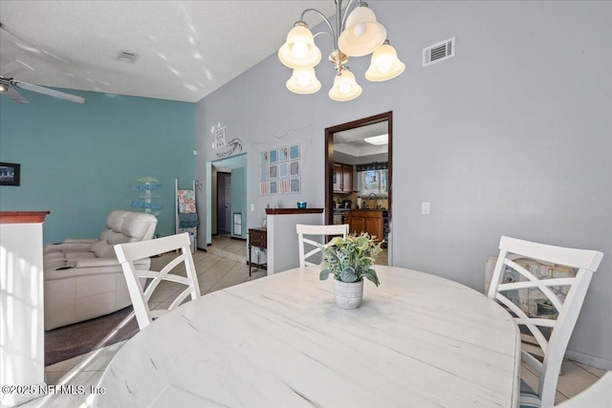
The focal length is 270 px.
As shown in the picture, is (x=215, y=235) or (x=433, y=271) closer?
(x=433, y=271)

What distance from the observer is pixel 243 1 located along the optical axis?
10.3 ft

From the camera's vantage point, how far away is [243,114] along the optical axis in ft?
16.4

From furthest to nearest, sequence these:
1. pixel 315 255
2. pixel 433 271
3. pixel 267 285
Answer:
pixel 315 255
pixel 433 271
pixel 267 285

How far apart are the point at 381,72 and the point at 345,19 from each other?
34 cm

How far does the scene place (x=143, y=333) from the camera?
84 centimetres

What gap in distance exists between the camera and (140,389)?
0.59 meters

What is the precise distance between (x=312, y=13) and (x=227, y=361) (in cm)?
400

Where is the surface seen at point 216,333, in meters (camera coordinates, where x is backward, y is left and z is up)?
(-0.84, 0.28, -0.41)

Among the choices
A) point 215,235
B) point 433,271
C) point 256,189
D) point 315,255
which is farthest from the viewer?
point 215,235

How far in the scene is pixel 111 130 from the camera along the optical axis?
566 centimetres

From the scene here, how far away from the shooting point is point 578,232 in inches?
75.7

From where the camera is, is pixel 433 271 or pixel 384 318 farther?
pixel 433 271

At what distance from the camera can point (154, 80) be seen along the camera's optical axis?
16.9ft

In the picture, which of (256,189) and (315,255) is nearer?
(315,255)

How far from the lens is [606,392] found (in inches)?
13.9

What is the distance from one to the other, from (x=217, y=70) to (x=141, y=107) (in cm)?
234

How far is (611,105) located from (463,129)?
0.88m

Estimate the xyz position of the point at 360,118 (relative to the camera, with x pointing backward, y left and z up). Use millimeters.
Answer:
(-3186, -640, 1019)

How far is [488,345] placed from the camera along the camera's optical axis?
0.78m

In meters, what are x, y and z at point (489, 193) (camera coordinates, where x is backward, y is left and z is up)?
(-2.29, -1.56, 0.09)

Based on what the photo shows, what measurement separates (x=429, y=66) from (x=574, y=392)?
2692mm

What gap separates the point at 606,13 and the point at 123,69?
603cm
